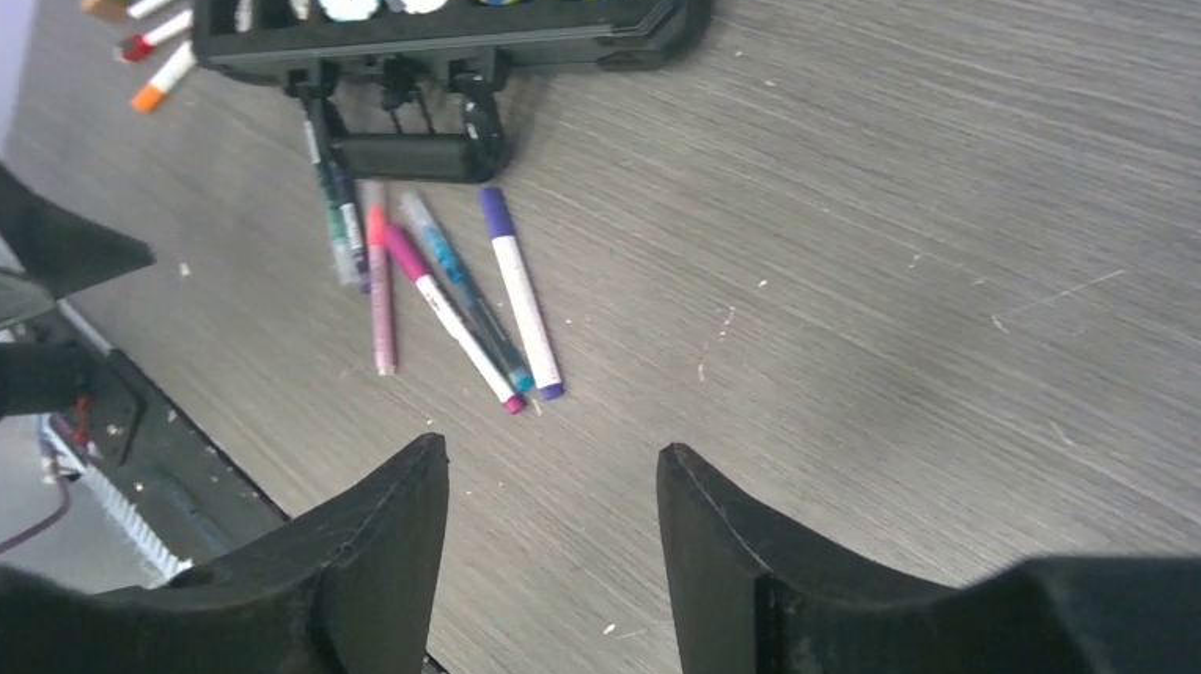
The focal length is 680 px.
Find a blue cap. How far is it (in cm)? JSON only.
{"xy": [491, 197], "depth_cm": 37.5}
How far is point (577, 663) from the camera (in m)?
0.369
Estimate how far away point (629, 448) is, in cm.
35.0
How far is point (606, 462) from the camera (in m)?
0.356
